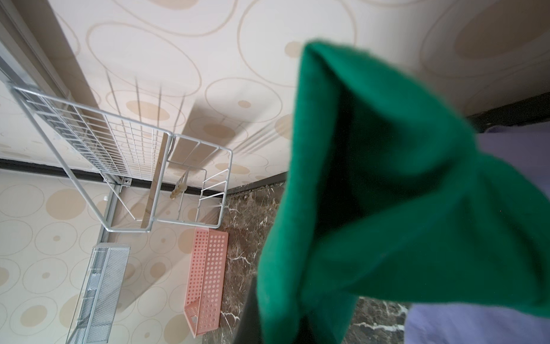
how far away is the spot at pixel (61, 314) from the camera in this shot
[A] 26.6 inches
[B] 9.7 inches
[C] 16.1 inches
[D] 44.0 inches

[A]

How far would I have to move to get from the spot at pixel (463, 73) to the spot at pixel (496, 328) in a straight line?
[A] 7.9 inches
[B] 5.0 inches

[A]

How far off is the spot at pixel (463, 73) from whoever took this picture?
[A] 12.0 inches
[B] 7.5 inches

[B]

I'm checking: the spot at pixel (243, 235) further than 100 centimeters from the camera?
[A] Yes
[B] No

[B]

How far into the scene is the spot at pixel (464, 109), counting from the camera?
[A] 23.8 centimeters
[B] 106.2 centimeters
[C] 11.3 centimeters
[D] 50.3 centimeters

[A]

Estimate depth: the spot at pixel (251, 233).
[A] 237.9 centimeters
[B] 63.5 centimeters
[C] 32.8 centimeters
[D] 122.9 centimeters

[B]

